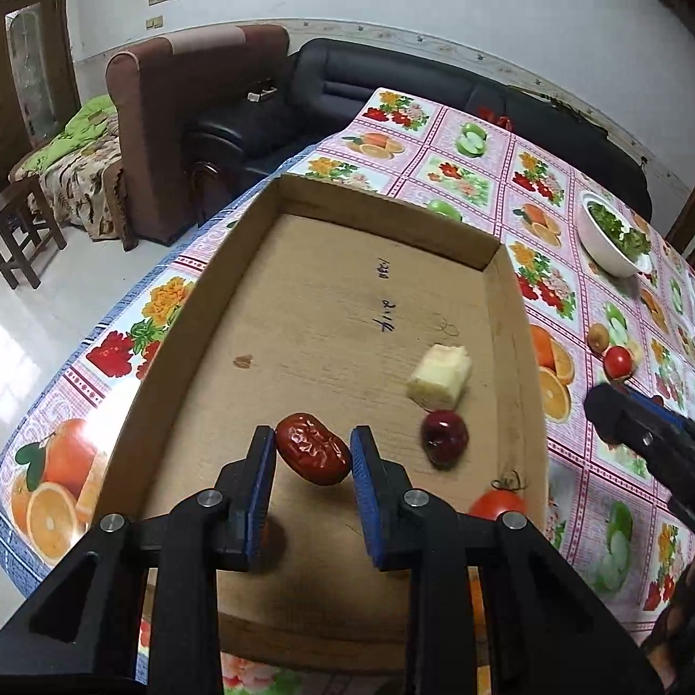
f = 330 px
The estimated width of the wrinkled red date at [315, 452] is 1.9 centimetres.
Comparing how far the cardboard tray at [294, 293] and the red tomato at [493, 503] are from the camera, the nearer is the red tomato.
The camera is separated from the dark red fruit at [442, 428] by 15.6 centimetres.
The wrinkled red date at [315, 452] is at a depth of 11.1 centimetres.
